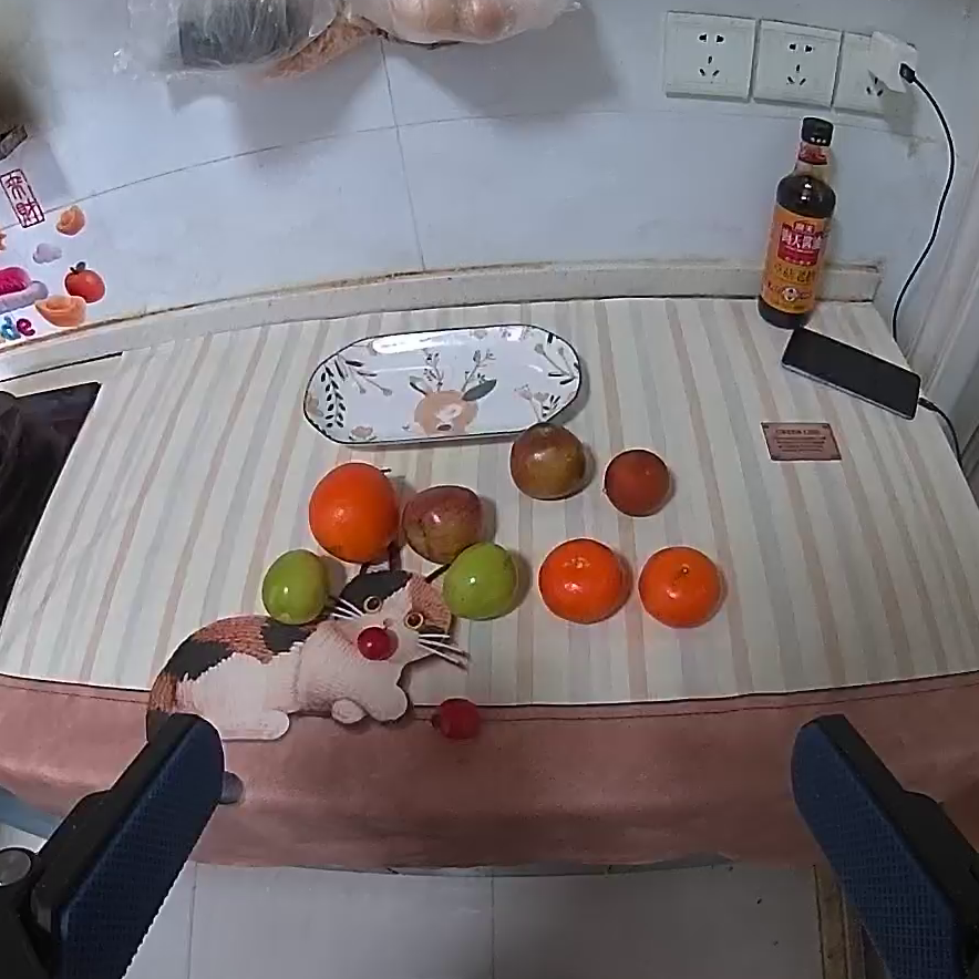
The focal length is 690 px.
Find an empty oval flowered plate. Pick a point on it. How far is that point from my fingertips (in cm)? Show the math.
Where the fingertips would meet: pixel (511, 714), depth ≈ 12.9 cm
Empty oval flowered plate: pixel (442, 383), depth ≈ 69.2 cm
Forward = object depth - fingertip depth = 69.2 - 12.9 = 56.3 cm
Right of the fingertips ≈ -6.6 cm
Down from the fingertips ≈ -18.1 cm
Total distance = √(forward² + right² + down²) = √(56.3² + (-6.6)² + (-18.1)²) = 59.5 cm
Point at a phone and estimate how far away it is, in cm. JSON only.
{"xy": [849, 369], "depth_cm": 66.6}
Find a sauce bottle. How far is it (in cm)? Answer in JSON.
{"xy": [802, 230], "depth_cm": 61.0}
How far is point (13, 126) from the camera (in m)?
0.488
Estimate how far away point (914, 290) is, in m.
0.667
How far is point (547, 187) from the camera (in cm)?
66.2
